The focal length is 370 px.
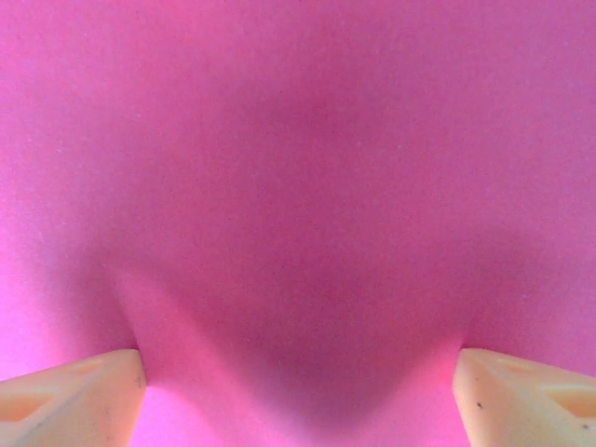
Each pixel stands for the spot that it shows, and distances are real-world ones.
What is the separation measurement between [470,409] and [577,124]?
0.215 feet

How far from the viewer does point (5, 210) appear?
7.3 centimetres

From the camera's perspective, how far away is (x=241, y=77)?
0.062m

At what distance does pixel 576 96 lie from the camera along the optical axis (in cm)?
6.4

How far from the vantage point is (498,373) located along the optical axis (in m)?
0.075

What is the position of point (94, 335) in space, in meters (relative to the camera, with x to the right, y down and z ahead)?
(-0.049, 0.026, 0.086)

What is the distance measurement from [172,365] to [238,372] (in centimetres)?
1.6

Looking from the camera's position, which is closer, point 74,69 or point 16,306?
point 74,69

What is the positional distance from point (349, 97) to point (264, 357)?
2.45 inches

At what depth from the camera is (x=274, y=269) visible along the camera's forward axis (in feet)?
0.257

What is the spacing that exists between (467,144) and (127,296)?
77 mm

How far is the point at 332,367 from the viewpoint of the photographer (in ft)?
0.296

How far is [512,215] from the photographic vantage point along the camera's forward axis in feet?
0.239

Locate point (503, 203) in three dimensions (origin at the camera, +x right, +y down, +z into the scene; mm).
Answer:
(41, -5, 72)

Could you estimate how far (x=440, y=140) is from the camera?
67 millimetres

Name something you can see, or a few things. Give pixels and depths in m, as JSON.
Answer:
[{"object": "sheet", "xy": [298, 139], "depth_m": 0.067}]

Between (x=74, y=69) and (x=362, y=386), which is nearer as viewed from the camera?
(x=74, y=69)
